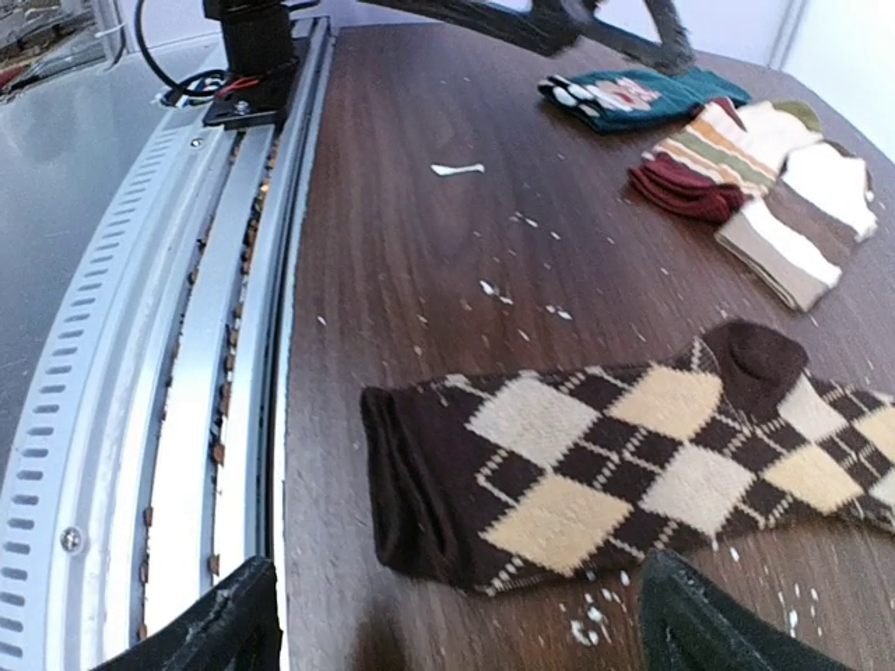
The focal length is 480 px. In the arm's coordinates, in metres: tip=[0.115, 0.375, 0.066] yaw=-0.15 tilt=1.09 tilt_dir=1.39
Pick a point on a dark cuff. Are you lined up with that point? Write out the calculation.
Dark cuff: pixel (420, 484)
Going straight down, the gripper lands at: (453, 611)
Offset right in the image ≈ -0.012 m
Offset up in the image ≈ 0.043 m
Image right, in the arm's axes = (cos(yaw), sin(yaw)) = (cos(-0.15), sin(-0.15)) = (0.989, -0.149)
Image up, in the arm's axes = (-sin(yaw), cos(yaw)) = (0.149, 0.989)
Move = offset right * image right + offset up * image up = -0.012 * (0.989, -0.149) + 0.043 * (0.149, 0.989) = (-0.005, 0.044) m
New position = tip + move = (0.115, 0.375) + (-0.005, 0.044) = (0.110, 0.419) m
Length of the move = sqrt((-0.005)^2 + 0.044^2) = 0.044 m
Lined up (within 0.02 m)? 0.044 >= 0.02, so no
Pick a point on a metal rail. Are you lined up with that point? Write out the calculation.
Metal rail: pixel (169, 348)
Going straight down, the gripper lands at: (453, 611)
Offset right in the image ≈ -0.131 m
Offset up in the image ≈ 0.103 m
Image right, in the arm's axes = (cos(yaw), sin(yaw)) = (cos(-0.15), sin(-0.15)) = (0.989, -0.149)
Image up, in the arm's axes = (-sin(yaw), cos(yaw)) = (0.149, 0.989)
Move = offset right * image right + offset up * image up = -0.131 * (0.989, -0.149) + 0.103 * (0.149, 0.989) = (-0.114, 0.121) m
New position = tip + move = (0.115, 0.375) + (-0.114, 0.121) = (0.001, 0.496) m
Length of the move = sqrt((-0.114)^2 + 0.121^2) = 0.166 m
Lined up (within 0.02 m)? 0.166 >= 0.02, so no
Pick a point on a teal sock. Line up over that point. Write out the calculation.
Teal sock: pixel (628, 95)
Going straight down, the gripper lands at: (453, 611)
Offset right in the image ≈ 0.157 m
Offset up in the image ≈ 0.372 m
Image right, in the arm's axes = (cos(yaw), sin(yaw)) = (cos(-0.15), sin(-0.15)) = (0.989, -0.149)
Image up, in the arm's axes = (-sin(yaw), cos(yaw)) = (0.149, 0.989)
Move = offset right * image right + offset up * image up = 0.157 * (0.989, -0.149) + 0.372 * (0.149, 0.989) = (0.211, 0.345) m
New position = tip + move = (0.115, 0.375) + (0.211, 0.345) = (0.326, 0.720) m
Length of the move = sqrt(0.211^2 + 0.345^2) = 0.404 m
Lined up already (within 0.02 m)? 0.404 >= 0.02, so no
